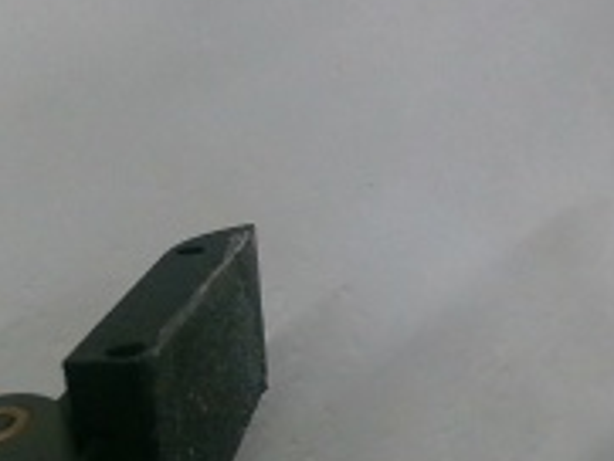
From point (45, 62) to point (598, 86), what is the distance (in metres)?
0.106

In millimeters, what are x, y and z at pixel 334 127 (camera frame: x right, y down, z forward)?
(6, -19, 142)

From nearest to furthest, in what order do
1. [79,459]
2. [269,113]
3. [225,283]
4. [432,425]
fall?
[79,459], [225,283], [432,425], [269,113]

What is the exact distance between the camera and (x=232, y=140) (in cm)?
14.0

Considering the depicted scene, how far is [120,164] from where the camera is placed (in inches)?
5.43

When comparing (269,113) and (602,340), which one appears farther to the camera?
(269,113)

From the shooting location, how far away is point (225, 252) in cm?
9.5

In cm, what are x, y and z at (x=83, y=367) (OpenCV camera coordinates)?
(-2.0, 1.3, 7.3)

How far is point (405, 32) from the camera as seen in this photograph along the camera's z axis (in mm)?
152

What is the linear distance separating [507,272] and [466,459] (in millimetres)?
34

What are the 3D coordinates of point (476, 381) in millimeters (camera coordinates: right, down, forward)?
(28, 25, 119)

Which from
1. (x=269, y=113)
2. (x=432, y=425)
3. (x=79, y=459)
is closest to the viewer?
(x=79, y=459)

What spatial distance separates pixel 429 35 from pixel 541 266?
54 millimetres

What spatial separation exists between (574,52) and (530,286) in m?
0.055

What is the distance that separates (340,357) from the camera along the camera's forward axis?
122 mm

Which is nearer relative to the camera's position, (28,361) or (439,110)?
(28,361)

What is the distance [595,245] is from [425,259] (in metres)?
0.032

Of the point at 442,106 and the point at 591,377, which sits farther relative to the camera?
the point at 442,106

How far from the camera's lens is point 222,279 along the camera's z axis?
0.301 ft

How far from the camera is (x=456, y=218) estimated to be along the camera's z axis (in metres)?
0.133

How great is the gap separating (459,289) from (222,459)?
0.055 metres

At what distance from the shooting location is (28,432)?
0.072 m

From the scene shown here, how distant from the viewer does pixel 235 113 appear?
0.469ft
